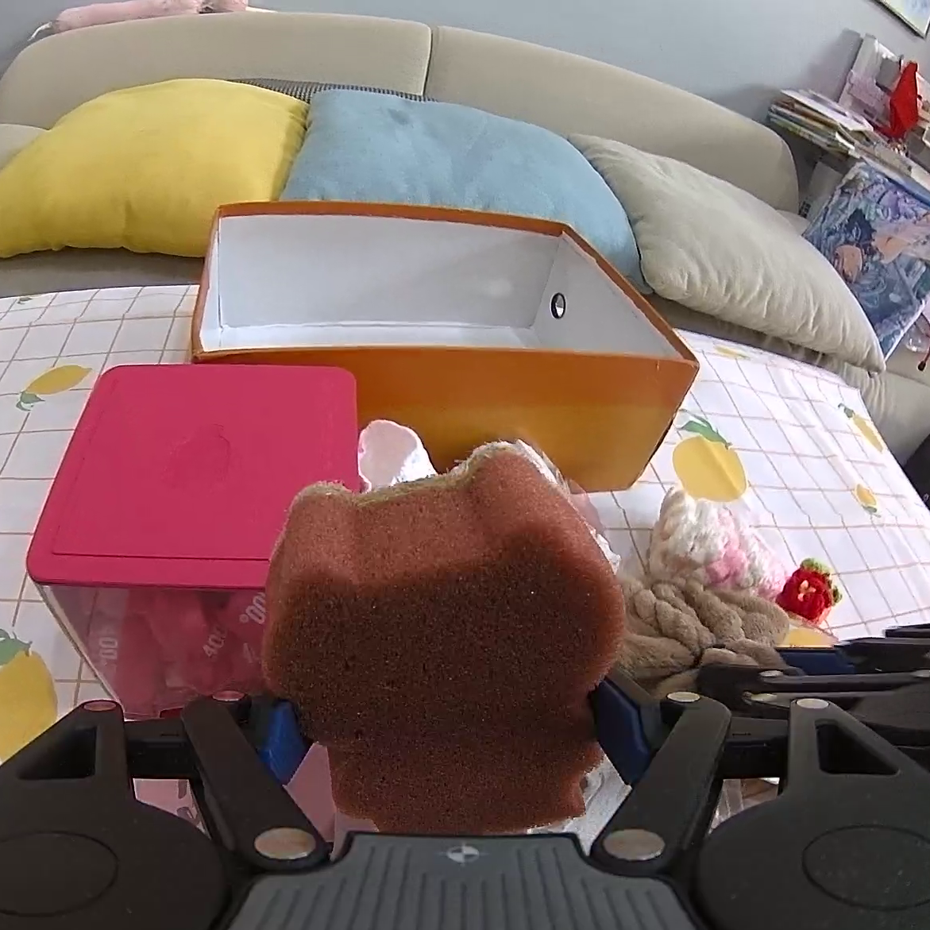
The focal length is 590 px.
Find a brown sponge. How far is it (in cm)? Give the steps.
Location: (452, 636)
Endpoints: (275, 692), (624, 610)
Size in pixels = sqrt((624 - 275)**2 + (692 - 610)**2) = 359 px
Physical size ~ 6.7 cm
Depth = focal length * physical size / size in pixels = 590 * 6.7 / 359 = 11.0 cm
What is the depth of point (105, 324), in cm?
42.2
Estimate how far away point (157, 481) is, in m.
0.188
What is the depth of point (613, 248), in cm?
59.4
